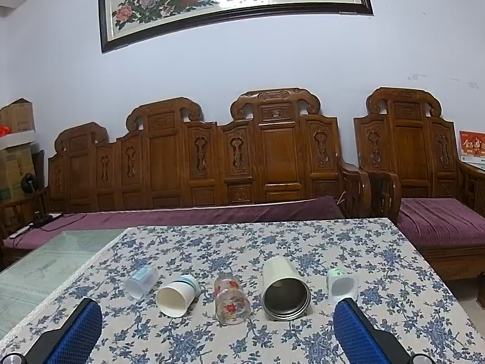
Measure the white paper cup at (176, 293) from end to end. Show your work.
Physical span ≈ 9.8 cm
Endpoints: (163, 313), (189, 275)
Span in the image = √((189 − 163)² + (313 − 275)²) = 46 px
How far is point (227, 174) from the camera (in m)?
1.645
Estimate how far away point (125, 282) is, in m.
0.706
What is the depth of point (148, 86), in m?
1.677
